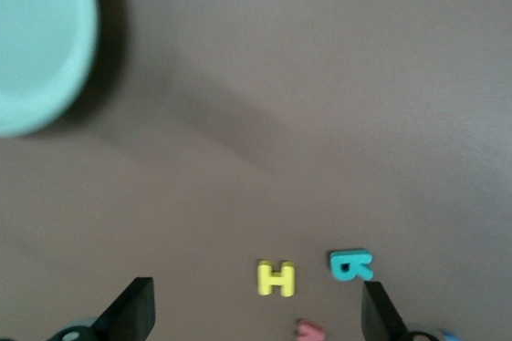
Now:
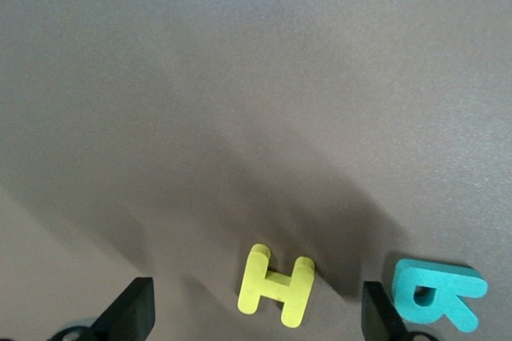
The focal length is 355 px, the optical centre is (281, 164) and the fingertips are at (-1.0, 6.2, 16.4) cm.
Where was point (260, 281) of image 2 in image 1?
[268, 278]
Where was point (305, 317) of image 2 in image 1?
[295, 290]
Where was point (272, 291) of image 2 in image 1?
[274, 281]
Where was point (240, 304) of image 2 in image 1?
[259, 291]
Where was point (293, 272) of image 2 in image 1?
[283, 269]
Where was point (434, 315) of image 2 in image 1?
[352, 276]
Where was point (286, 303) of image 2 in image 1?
[282, 285]
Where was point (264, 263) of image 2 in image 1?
[268, 269]
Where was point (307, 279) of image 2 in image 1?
[290, 272]
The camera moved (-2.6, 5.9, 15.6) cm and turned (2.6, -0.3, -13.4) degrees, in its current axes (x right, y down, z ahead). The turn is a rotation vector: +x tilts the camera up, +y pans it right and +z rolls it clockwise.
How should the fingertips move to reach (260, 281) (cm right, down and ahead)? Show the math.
Match in image 1: (268, 278)
Lens distortion: small
With the camera's turn undone = (268, 278) rotated by (-2.6, 0.3, 13.4) degrees = (241, 290)
Parallax in x = 241 − 260 = -19 px
Pixels from centre = 241 − 281 = -40 px
Depth = (focal length × move right − pixels from centre × move ahead) ÷ parallax = (355 × (-2.6) − (-40) × 15.6) ÷ (-19) = (-923 − (-624)) ÷ (-19) = -299 ÷ (-19) = 15.7 cm
Right of the camera = (x − centre x) × depth ÷ focal length = (260 − 281) × 15.7 ÷ 355 = -0.9 cm
Down from the camera = (y − centre y) × depth ÷ focal length = (281 − 164) × 15.7 ÷ 355 = 5.2 cm
From the fingertips = (right, down, depth) − fingertips = (-0.9, 5.2, 15.7) − (-1.0, 6.2, 16.4) = (0.1, -1.0, -0.7) cm
Is that point where the fingertips would close? maybe
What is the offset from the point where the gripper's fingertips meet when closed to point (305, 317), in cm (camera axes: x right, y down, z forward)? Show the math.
Match in image 1: (295, 290)
Lens distortion: small
With the camera's turn undone = (295, 290) rotated by (-2.6, 0.3, 13.4) degrees = (265, 308)
Parallax in x = 265 − 305 = -40 px
Pixels from centre = 265 − 281 = -16 px
Depth = (focal length × move right − pixels from centre × move ahead) ÷ parallax = (355 × (-2.6) − (-16) × 15.6) ÷ (-40) = (-923 − (-249.6)) ÷ (-40) = -673.4 ÷ (-40) = 16.8 cm
Right of the camera = (x − centre x) × depth ÷ focal length = (305 − 281) × 16.8 ÷ 355 = 1.1 cm
Down from the camera = (y − centre y) × depth ÷ focal length = (317 − 164) × 16.8 ÷ 355 = 7.2 cm
From the fingertips = (right, down, depth) − fingertips = (1.1, 7.2, 16.8) − (-1.0, 6.2, 16.4) = (2.1, 1.0, 0.4) cm
Is that point where the fingertips would close? maybe
